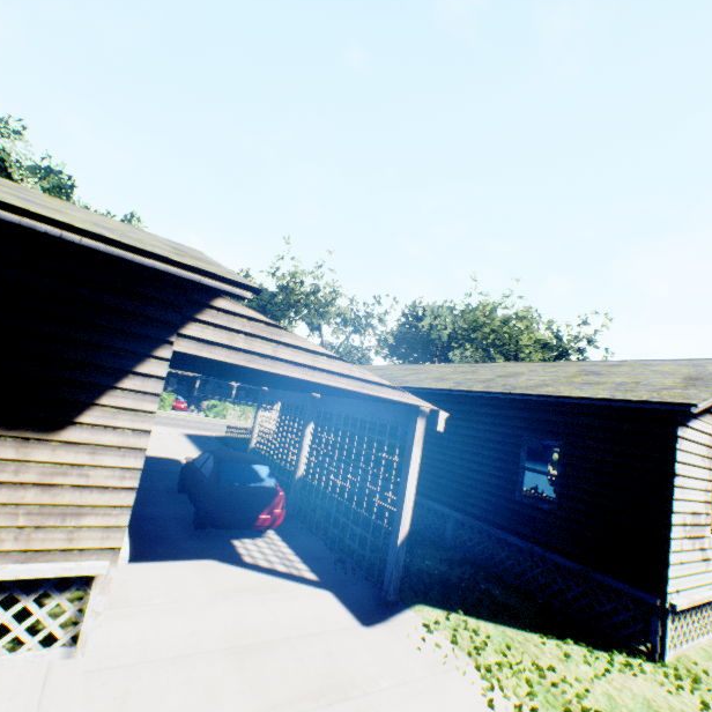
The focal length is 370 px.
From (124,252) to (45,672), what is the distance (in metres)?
4.56

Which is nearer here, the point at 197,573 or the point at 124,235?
the point at 124,235

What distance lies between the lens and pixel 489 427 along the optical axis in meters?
10.5

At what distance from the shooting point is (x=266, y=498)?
28.5ft

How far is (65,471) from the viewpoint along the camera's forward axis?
4.18m

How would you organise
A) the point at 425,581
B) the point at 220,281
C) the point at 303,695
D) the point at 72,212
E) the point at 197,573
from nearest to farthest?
1. the point at 220,281
2. the point at 303,695
3. the point at 72,212
4. the point at 197,573
5. the point at 425,581

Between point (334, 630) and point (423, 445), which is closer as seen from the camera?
point (334, 630)

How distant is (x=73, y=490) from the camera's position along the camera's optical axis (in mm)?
4208

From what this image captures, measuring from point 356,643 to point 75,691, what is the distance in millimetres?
3460

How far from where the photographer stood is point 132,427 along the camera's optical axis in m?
4.54

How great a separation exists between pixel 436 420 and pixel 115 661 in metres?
5.86

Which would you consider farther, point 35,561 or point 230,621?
point 230,621

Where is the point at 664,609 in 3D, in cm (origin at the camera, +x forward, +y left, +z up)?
(663, -557, -460)

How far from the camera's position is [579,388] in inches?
322

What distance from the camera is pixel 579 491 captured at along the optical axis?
8.15m

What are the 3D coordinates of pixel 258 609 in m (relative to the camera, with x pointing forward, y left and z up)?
(5.82, 1.55, -4.06)

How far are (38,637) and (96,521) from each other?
131cm

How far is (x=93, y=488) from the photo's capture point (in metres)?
4.31

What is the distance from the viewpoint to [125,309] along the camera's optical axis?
4554mm

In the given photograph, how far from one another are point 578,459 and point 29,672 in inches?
381

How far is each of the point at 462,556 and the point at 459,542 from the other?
50.7 inches

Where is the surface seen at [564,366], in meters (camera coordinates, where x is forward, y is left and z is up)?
(12.66, -7.13, -0.41)

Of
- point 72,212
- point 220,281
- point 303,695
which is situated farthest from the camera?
point 72,212
